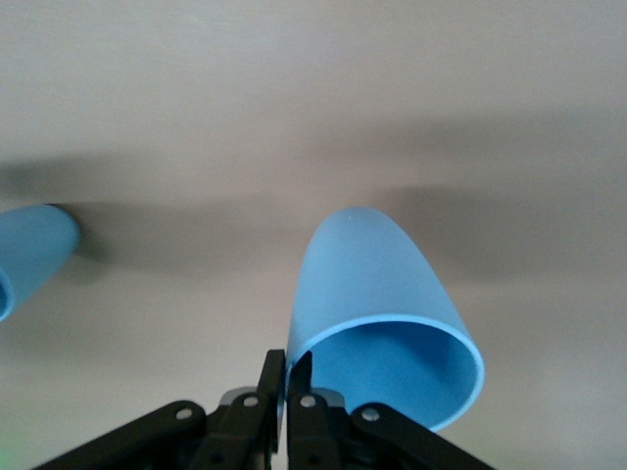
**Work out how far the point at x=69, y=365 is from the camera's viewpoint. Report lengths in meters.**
0.457

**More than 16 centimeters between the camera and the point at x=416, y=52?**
yes

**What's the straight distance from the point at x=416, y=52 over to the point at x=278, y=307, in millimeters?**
272

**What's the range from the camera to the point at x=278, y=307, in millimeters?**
403

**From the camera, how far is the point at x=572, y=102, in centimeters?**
30.3

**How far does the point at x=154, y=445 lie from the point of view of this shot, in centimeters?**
9.8

